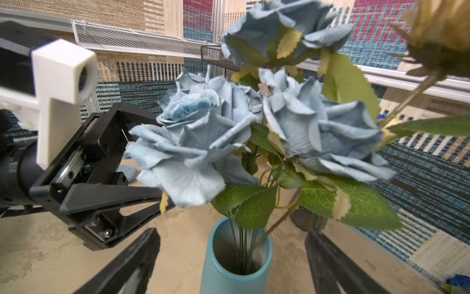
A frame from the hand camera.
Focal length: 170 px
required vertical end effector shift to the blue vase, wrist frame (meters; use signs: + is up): -0.099
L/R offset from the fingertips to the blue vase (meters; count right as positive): 0.017
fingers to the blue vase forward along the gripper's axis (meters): 0.027
